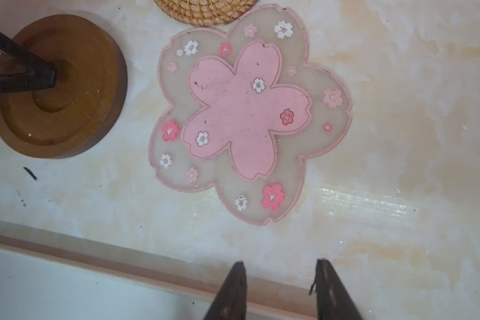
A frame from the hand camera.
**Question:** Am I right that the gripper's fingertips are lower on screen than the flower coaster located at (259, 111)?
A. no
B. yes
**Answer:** B

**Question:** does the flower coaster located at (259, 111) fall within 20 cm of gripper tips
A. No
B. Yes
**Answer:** B

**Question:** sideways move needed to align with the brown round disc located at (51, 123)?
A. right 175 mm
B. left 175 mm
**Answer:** B

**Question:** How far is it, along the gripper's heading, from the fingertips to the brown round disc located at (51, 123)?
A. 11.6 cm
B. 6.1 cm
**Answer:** A

